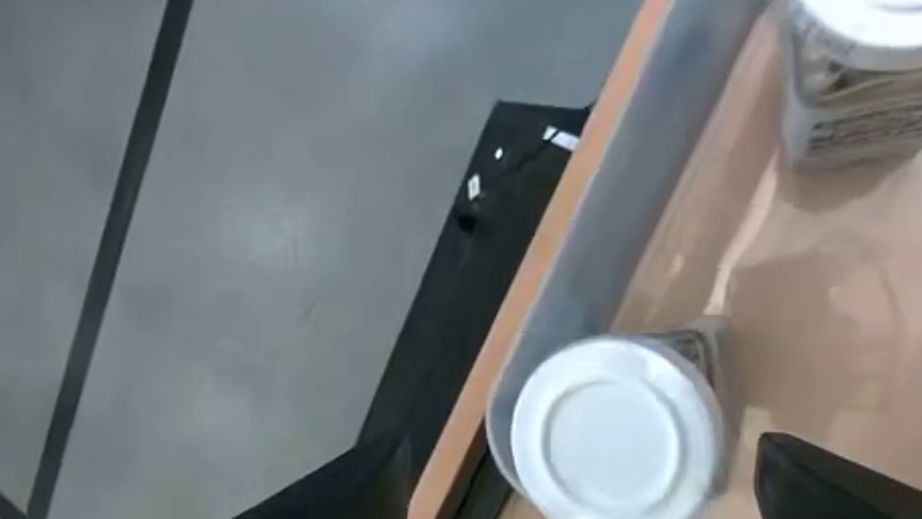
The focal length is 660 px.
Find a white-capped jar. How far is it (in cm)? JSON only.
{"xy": [614, 441], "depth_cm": 13.3}
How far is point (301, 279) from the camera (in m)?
1.277
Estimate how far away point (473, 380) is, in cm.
25.2
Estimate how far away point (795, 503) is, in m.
0.092
